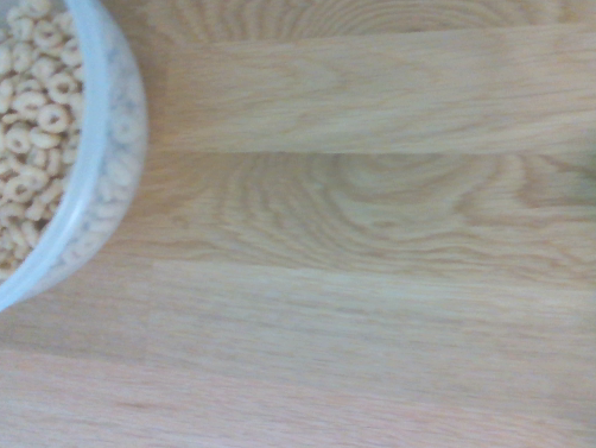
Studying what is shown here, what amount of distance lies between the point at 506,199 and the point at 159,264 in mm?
158

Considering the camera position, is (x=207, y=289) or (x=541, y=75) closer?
(x=541, y=75)

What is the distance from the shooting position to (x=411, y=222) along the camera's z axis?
0.946ft

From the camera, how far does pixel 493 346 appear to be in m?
0.275

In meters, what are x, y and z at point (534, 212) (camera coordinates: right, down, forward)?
(0.090, -0.005, 0.270)

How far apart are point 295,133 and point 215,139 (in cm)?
3.9

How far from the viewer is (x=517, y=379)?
27.2cm

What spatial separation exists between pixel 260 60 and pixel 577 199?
0.145 m

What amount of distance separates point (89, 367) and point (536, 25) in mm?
249

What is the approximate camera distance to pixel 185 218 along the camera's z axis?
12.96 inches

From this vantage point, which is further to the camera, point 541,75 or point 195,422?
point 195,422

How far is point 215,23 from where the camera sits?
32.6 cm

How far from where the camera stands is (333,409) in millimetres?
300

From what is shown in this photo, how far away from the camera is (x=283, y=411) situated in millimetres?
309

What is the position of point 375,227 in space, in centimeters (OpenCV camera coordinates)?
(3.2, 0.1, 29.4)

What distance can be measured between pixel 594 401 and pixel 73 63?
25.2cm

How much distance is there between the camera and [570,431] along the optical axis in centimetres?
26.5

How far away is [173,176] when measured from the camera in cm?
33.2

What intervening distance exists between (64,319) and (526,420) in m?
0.216

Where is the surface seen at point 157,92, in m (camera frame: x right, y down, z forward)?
(-0.065, -0.061, 0.337)
